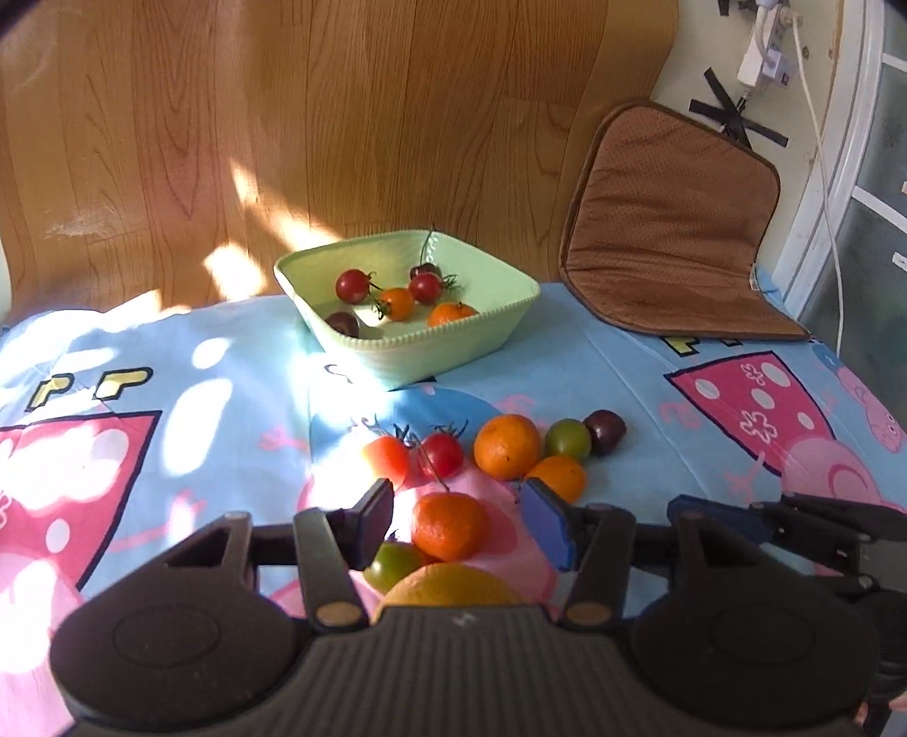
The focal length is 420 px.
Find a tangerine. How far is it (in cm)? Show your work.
Position in the image: (451, 524)
Edges: (410, 524), (490, 529)
Span in pixels = √((490 − 410)² + (529 − 524)²) = 80 px
True span ≈ 3.7 cm
Depth = focal length × true span / span in pixels = 420 × 3.7 / 80 = 19.4 cm
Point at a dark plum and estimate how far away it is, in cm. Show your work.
Position in the image: (604, 432)
Edges: (600, 410), (613, 451)
Span in pixels = √((613 − 600)² + (451 − 410)²) = 43 px
True span ≈ 2.7 cm
Depth = focal length × true span / span in pixels = 420 × 2.7 / 43 = 26.4 cm
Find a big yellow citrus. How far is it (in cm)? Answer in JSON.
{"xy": [454, 584], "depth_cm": 13.5}
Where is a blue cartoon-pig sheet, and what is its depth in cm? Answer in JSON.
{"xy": [170, 397], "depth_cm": 25.2}
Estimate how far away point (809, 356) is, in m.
0.42
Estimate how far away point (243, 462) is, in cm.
22.3
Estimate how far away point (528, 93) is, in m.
0.33
